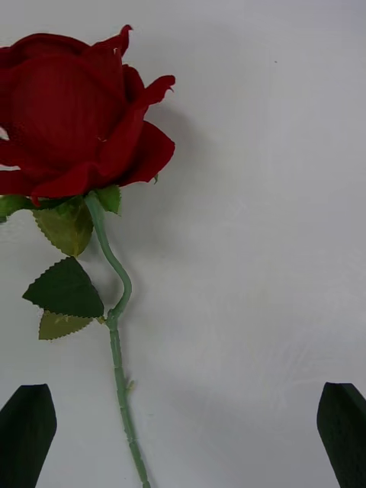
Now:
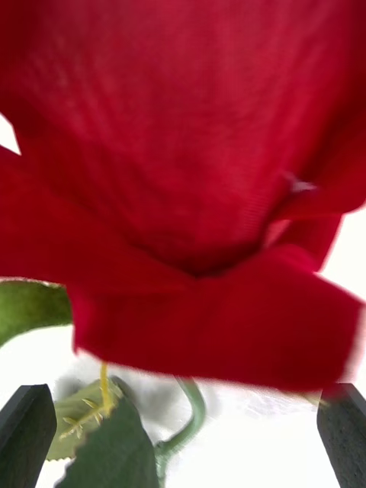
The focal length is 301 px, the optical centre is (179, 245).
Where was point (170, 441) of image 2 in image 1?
[117, 308]
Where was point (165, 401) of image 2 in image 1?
[115, 289]
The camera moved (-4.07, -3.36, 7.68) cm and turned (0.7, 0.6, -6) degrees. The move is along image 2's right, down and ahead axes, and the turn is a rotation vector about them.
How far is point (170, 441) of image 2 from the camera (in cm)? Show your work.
Match in image 1: (117, 308)
Lens distortion: too large to triangulate
Estimated depth ≈ 10.6 cm
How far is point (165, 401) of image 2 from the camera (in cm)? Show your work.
Match in image 1: (115, 289)
Lens distortion: small
Without the rotation = (115, 289) rotated by (-0.7, -0.6, 6) degrees = (107, 286)
Parallax in y = 286 − 401 = -115 px
Pixels from centre = 286 − 245 = 41 px
Depth = (focal length × move down − pixels from centre × move ahead) / parallax = (301 × (-3.36) − 41 × 7.68) / (-115) = (-1011.36 − 314.88) / (-115) = -1326.24 / (-115) = 11.5 cm
